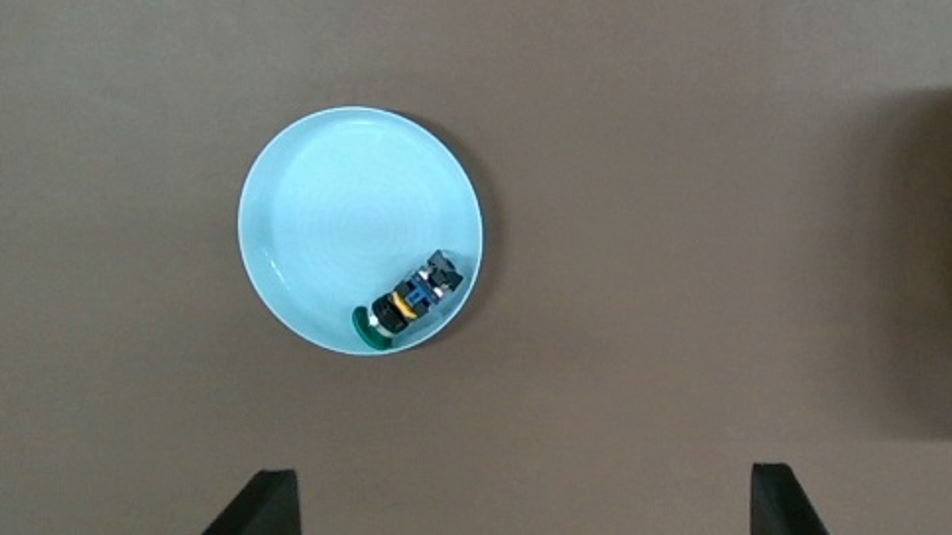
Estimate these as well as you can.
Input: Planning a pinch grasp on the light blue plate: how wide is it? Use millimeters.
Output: Roughly 185 millimetres.
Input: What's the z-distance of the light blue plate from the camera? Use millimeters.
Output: Roughly 576 millimetres.
